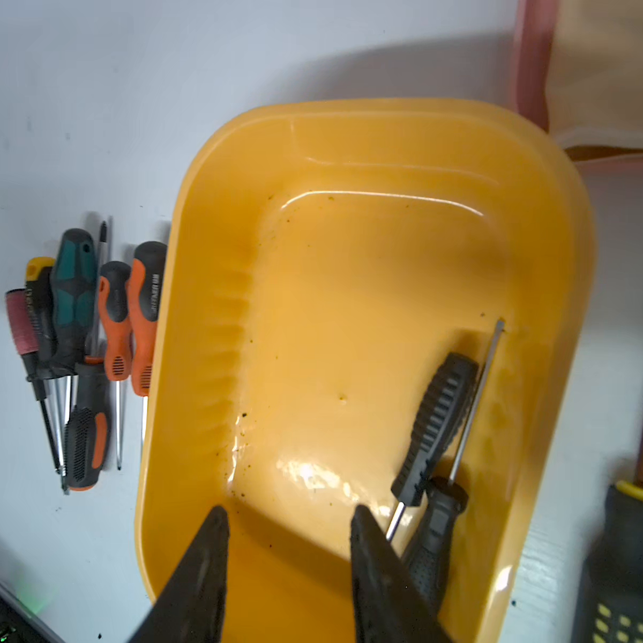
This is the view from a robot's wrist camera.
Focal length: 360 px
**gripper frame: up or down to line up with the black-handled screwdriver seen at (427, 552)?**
down

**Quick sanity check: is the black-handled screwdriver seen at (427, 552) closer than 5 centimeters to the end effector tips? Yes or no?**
no

